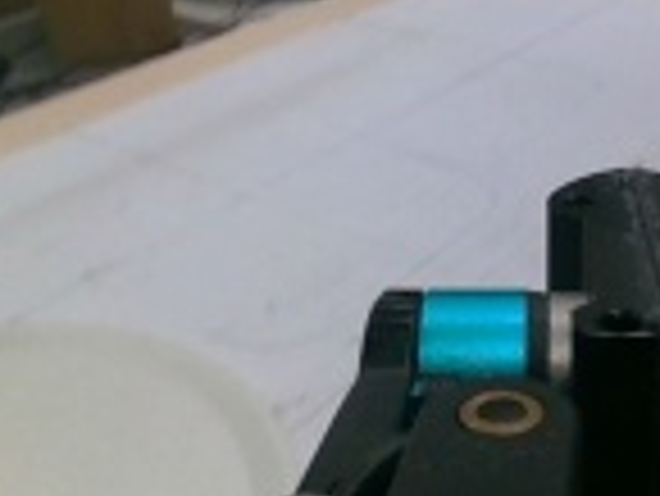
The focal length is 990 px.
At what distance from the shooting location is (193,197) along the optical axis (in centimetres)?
45.0

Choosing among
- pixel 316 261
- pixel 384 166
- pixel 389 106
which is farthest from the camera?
pixel 389 106

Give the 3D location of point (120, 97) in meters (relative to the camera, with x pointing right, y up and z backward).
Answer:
(-0.108, 0.081, -0.561)

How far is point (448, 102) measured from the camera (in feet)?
1.685

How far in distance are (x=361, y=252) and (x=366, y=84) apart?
179 mm

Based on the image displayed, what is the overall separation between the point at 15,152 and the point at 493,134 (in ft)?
0.750

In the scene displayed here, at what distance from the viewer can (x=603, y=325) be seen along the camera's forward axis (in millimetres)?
76

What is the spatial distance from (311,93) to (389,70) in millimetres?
51

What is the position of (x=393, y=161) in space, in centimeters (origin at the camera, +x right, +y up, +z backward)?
(3.1, 4.0, -46.0)

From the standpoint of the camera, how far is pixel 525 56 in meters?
0.565

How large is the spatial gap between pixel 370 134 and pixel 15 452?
24.3 cm

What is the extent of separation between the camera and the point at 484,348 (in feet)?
0.253

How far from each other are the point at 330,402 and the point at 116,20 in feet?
7.480

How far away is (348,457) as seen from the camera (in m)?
0.070

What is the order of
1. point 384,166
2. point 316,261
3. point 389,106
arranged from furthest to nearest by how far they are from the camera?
point 389,106
point 384,166
point 316,261

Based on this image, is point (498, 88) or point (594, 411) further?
point (498, 88)

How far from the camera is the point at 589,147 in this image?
0.453 m

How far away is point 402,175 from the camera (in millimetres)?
447

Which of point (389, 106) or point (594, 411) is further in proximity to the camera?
point (389, 106)

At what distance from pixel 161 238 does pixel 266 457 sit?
0.156 m

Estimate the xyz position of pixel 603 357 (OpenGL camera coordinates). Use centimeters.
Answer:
(2.1, -0.8, -7.3)

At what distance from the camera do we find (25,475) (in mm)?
294
